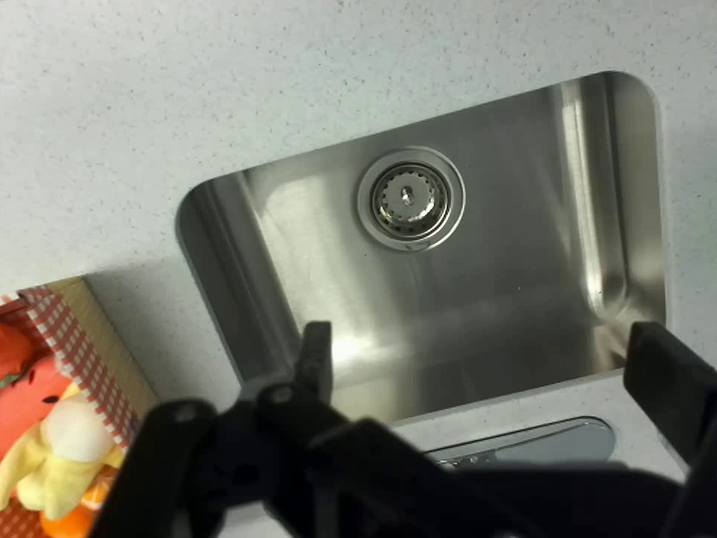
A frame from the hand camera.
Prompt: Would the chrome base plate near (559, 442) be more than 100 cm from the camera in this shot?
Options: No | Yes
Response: No

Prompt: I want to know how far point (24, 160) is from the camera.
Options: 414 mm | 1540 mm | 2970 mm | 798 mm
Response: 414 mm

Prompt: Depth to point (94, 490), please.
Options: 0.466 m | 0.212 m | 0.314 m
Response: 0.466 m

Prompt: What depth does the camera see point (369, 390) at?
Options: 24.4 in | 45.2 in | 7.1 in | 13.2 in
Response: 24.4 in

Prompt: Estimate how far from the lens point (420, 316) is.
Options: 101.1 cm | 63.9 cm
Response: 63.9 cm

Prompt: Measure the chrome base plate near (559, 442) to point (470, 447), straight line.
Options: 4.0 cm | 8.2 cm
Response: 8.2 cm

